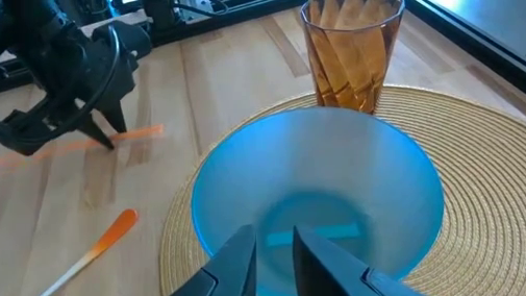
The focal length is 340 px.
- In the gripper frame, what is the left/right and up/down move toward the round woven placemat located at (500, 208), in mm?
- Go 195mm right and 58mm down.
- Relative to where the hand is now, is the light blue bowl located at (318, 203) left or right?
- Right.
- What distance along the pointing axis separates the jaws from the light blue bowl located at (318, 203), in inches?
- 7.5in in the pointing direction.
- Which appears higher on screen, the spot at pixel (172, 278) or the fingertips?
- The fingertips are higher in the shot.
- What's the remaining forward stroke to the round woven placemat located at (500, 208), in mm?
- 155mm from the fingertips.
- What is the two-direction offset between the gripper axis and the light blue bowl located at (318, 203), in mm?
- The alignment correction needed for the light blue bowl located at (318, 203) in the gripper's frame is 52mm right and 69mm down.
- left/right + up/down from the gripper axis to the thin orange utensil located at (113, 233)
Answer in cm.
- It's 14.5cm left and 10.4cm down in the gripper's frame.
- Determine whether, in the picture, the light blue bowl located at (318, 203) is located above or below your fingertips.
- In the picture, the light blue bowl located at (318, 203) is above the fingertips.
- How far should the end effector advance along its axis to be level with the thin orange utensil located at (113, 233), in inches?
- Around 7.8in forward.
